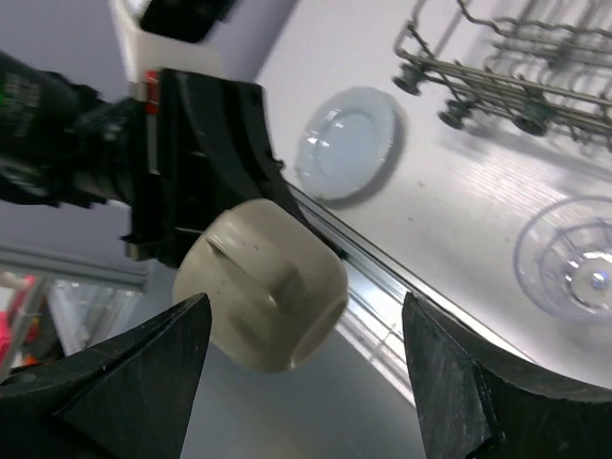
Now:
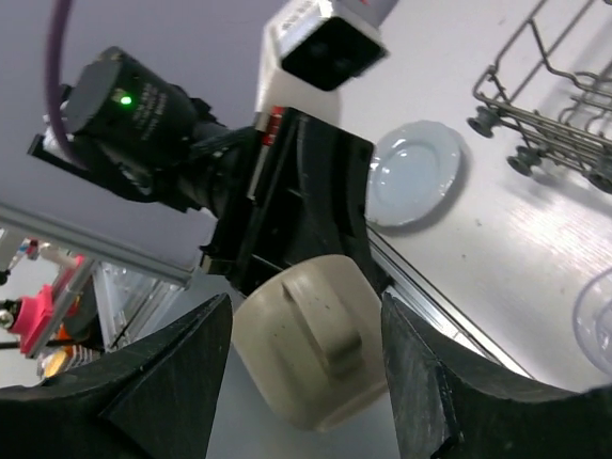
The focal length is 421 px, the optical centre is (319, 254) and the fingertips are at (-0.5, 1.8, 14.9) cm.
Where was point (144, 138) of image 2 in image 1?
[20, 134]
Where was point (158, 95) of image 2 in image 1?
[29, 86]
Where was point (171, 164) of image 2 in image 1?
[61, 159]
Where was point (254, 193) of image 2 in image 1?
[157, 167]
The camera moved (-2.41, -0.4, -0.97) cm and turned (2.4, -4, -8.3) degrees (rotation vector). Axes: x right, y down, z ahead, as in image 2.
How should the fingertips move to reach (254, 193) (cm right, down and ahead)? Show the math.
Same point in image 1: (157, 167)
Lens distortion: small
Without the rotation = (157, 167) rotated by (-2.4, 4, 8.3) degrees = (203, 167)
Disparity in x = 203 - 254 = -51 px
Pixels from centre = 203 - 319 = -116 px
Depth = (focal length * move right - pixels from centre * move ahead) / disparity = (421 * (-2.41) - (-116) * (-0.97)) / (-51) = (-1014.61 - 112.52) / (-51) = -1127.13 / (-51) = 22.1 cm
Right of the camera = (x - centre x) * depth / focal length = (254 - 319) * 22.1 / 421 = -3.4 cm
Down from the camera = (y - centre y) * depth / focal length = (193 - 254) * 22.1 / 421 = -3.2 cm
Offset = (right, down, depth) - fingertips = (-3.4, -3.2, 22.1) - (-0.5, 1.8, 14.9) = (-2.9, -5.0, 7.2) cm
Between the fingers? no
